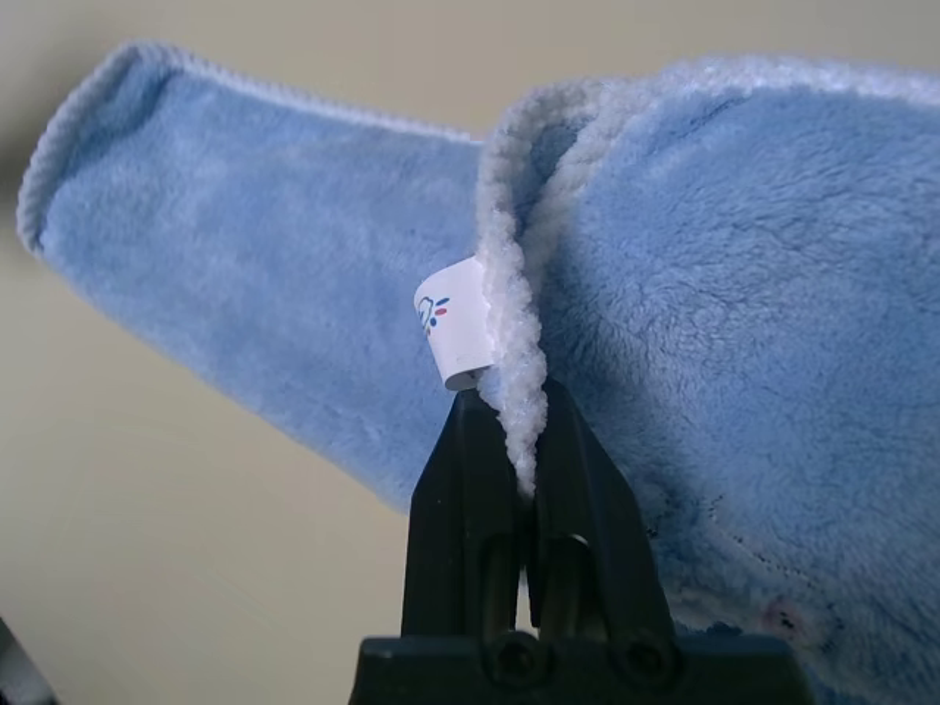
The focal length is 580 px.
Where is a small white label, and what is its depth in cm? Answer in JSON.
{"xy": [451, 307], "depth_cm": 13.3}
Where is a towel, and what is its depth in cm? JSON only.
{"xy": [702, 238], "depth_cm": 15.2}
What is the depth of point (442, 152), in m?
0.210
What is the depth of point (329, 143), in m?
0.227
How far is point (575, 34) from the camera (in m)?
0.208
